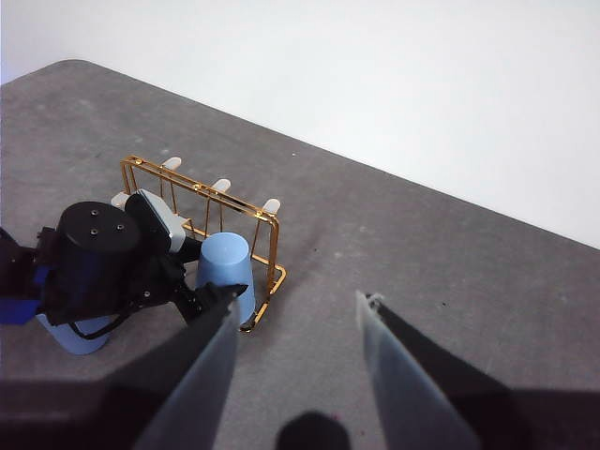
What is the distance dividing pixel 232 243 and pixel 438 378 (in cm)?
43.5

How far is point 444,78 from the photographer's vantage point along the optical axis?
2.435 ft

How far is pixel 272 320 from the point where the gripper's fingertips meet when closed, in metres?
0.49

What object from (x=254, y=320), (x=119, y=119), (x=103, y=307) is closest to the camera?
(x=103, y=307)

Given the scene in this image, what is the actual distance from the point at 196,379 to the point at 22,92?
1.05 metres

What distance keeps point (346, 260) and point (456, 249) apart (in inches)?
8.25

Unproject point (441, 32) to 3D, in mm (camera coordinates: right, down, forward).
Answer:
(220, -315, 699)

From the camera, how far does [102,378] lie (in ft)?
1.68

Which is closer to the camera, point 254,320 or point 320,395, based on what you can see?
point 320,395

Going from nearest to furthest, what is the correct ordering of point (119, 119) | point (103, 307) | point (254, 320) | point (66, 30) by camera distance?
point (103, 307) → point (254, 320) → point (119, 119) → point (66, 30)

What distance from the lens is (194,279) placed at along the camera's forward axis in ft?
2.07

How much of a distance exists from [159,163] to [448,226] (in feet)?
1.84

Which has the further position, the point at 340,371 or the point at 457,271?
the point at 457,271

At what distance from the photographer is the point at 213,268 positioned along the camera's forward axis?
483mm

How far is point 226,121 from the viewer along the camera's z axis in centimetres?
94.1

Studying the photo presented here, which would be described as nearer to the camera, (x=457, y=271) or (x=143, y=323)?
(x=143, y=323)

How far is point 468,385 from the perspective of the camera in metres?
0.08

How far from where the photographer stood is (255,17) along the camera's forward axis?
807 millimetres

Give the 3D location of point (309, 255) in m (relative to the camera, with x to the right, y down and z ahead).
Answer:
(0.004, 0.053, 0.703)

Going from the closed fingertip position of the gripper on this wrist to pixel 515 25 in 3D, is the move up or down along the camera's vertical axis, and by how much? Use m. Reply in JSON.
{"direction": "up", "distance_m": 0.330}

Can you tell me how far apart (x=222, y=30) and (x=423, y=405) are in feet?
2.94

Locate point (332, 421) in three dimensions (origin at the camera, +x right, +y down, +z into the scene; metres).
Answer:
(0.030, 0.238, 0.511)

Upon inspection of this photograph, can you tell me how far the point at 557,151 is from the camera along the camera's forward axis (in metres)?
0.74

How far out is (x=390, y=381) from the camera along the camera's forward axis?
0.10m

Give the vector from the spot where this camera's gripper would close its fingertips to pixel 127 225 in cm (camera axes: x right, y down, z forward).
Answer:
(-15.8, -2.4, 23.9)

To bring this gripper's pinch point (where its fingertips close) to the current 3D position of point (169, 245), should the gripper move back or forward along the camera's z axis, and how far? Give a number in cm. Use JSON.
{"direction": "forward", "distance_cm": 26.6}

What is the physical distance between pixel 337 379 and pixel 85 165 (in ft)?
1.91
